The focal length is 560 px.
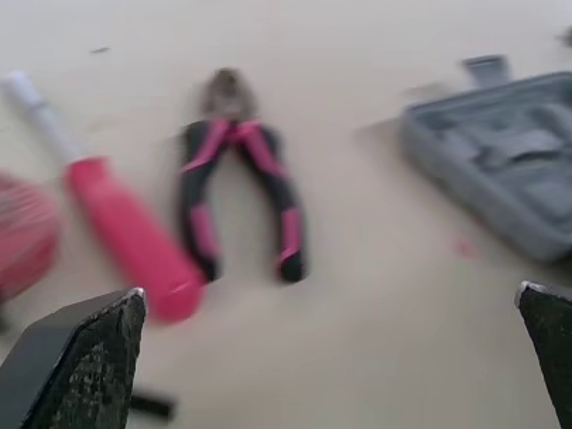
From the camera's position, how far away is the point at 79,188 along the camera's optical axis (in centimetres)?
22.7

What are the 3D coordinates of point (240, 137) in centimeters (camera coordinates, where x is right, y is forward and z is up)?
(-2.2, 27.3, 3.7)

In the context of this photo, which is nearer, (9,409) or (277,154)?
(9,409)

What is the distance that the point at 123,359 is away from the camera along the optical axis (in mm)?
89

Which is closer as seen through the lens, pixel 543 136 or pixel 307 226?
pixel 307 226

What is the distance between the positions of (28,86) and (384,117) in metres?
0.192

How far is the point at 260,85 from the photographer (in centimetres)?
32.3

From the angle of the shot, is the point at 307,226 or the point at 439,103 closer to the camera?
the point at 307,226

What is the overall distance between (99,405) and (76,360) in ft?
0.035

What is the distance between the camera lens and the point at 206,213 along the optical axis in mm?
229

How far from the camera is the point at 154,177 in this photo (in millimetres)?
245

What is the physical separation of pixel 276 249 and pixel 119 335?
5.65 inches

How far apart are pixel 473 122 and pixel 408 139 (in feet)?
0.162

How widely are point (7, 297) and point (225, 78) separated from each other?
0.570 feet

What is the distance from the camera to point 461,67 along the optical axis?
1.355 ft

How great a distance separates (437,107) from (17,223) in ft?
0.760

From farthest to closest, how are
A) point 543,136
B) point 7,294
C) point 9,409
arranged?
point 543,136, point 7,294, point 9,409

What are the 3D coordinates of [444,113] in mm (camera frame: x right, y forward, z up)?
(92, 327, 58)

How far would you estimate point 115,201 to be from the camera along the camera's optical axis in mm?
219

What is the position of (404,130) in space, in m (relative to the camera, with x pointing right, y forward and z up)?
(0.066, 0.312, 0.046)

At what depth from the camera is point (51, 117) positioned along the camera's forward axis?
0.258 m

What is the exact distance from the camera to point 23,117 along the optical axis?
0.855ft

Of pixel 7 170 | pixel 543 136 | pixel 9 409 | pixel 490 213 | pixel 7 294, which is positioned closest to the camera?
pixel 9 409
